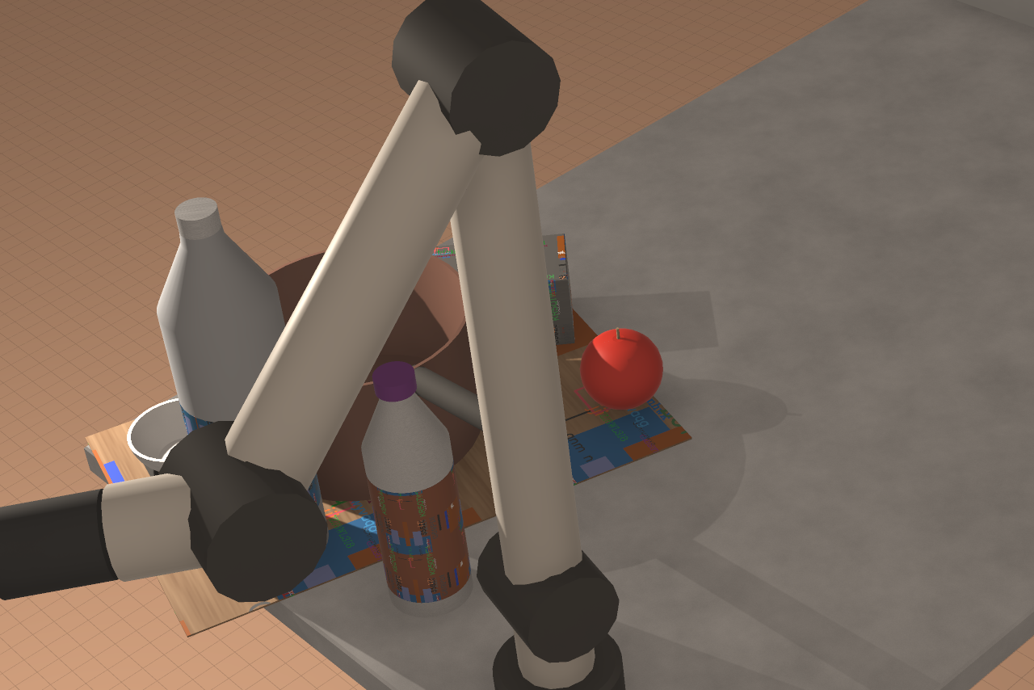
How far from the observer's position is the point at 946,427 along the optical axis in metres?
1.681

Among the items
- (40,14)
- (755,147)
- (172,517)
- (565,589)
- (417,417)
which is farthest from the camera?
(40,14)

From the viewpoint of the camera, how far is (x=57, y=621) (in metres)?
2.764

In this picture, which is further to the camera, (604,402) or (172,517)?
(604,402)

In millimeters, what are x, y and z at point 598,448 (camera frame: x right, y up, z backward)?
(66, -84, -1704)

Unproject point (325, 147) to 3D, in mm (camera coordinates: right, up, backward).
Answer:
(-336, 346, -3686)

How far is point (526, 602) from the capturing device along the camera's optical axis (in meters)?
1.387

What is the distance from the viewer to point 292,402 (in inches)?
44.39

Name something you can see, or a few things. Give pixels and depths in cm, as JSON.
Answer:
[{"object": "bottle", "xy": [415, 498], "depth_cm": 150.0}]

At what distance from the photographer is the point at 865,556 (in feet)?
5.152

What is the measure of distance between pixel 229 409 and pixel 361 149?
2184mm

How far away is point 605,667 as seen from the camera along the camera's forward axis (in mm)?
1457

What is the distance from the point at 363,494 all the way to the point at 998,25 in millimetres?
931

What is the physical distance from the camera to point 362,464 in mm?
1659

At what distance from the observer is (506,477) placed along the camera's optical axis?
1.339 meters

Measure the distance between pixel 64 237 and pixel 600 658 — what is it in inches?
89.06

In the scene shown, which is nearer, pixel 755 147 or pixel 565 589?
pixel 565 589

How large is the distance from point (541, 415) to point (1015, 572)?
1.432ft
